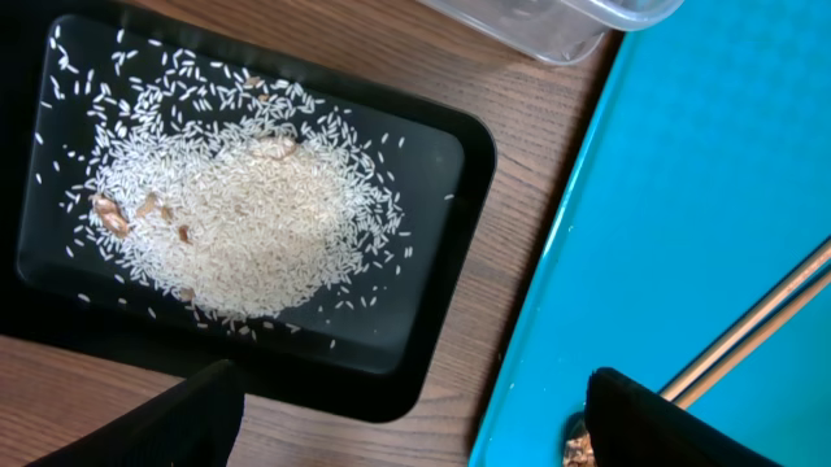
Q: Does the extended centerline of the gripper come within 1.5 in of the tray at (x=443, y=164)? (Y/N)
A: Y.
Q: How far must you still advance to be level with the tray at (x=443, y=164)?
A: Approx. 18.0 cm.
